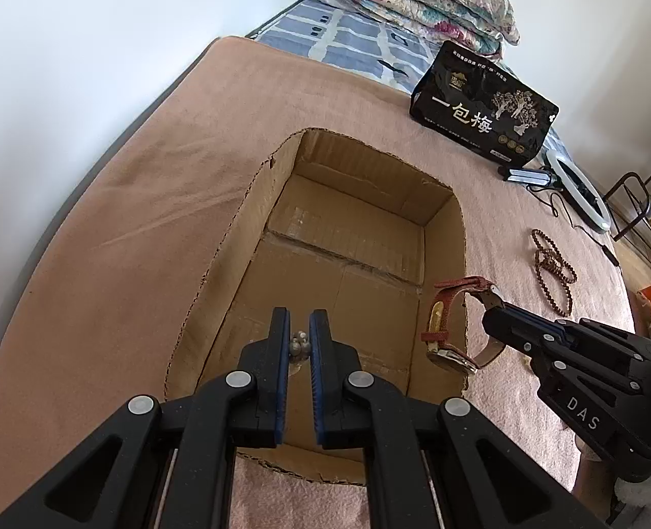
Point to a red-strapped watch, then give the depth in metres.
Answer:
[441, 325], 0.168 metres

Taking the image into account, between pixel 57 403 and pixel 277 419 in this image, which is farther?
pixel 57 403

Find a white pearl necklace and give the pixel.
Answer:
[299, 345]

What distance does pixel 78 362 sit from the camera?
0.172 metres

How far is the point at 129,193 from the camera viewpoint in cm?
25.0

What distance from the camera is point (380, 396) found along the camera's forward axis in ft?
0.253

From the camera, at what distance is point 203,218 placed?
262 mm

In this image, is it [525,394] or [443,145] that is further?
[443,145]

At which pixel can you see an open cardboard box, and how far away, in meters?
[241,232], 0.214 meters

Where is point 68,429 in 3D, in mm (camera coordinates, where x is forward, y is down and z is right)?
(146, 128, -181)

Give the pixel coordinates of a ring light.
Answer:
[578,194]

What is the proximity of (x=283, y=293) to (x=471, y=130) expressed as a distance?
413mm

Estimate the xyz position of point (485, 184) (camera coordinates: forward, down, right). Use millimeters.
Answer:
(434, -119, 254)

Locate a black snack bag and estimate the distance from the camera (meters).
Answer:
[481, 108], 0.411 meters

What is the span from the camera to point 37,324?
0.553 feet

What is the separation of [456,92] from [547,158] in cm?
37.2

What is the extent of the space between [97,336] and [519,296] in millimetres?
440

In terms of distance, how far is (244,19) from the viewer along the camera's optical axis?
47.6 centimetres

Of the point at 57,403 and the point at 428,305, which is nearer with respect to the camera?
the point at 57,403

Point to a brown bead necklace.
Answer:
[550,274]

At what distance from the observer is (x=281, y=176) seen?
0.909 ft

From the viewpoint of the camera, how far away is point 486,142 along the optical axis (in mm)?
452

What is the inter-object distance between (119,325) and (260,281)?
119 millimetres
